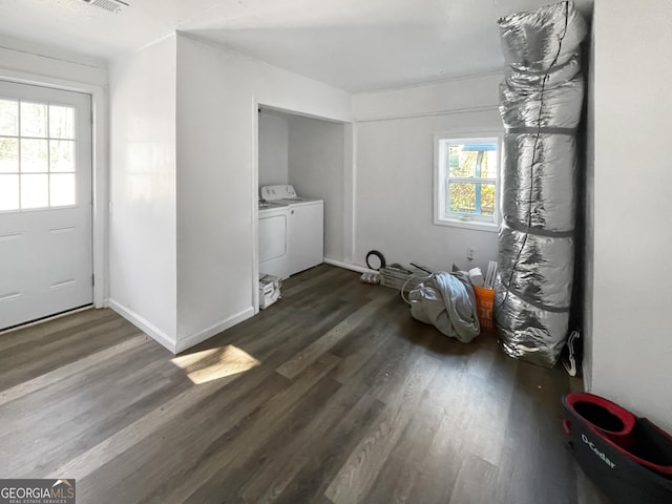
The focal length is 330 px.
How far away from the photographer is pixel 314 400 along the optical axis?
6.81 ft

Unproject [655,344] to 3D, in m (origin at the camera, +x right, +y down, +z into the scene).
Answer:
(1.58, 0.46, 1.65)

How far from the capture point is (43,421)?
1.88m

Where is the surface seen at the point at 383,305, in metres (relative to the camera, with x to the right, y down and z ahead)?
(0.51, 0.57, 3.58)

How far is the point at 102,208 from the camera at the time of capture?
327 cm

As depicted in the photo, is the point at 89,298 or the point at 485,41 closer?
the point at 485,41

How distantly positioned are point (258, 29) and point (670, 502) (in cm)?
332

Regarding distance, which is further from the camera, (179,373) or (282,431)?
(179,373)

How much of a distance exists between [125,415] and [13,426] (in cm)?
56

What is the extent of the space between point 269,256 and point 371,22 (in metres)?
2.64

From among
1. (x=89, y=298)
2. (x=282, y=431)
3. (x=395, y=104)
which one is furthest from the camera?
(x=395, y=104)

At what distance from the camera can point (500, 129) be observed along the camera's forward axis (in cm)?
344

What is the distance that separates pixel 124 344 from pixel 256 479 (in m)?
1.80

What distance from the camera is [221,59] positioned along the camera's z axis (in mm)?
2670

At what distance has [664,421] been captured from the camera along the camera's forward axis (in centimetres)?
164

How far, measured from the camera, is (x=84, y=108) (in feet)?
10.2

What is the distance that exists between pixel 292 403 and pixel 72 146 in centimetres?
307

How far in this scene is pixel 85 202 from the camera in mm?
3225

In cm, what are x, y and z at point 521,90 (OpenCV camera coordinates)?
(130, -113, 233)

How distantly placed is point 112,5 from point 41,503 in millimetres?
2656

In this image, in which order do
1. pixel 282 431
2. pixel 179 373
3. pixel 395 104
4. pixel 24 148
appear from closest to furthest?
1. pixel 282 431
2. pixel 179 373
3. pixel 24 148
4. pixel 395 104

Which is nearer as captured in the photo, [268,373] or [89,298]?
[268,373]

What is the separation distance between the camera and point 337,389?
7.18 feet
